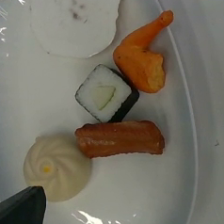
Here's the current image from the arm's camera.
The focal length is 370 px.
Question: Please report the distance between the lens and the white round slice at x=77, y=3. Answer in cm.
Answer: Maybe 32 centimetres.

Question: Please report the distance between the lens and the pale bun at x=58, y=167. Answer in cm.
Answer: Maybe 31 centimetres.

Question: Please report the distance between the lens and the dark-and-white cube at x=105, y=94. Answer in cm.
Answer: Maybe 31 centimetres.

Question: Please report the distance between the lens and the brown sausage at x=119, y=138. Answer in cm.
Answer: Maybe 31 centimetres.

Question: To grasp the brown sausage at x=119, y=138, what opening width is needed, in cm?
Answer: roughly 3 centimetres

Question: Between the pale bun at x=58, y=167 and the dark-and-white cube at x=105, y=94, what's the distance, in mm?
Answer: approx 74 millimetres

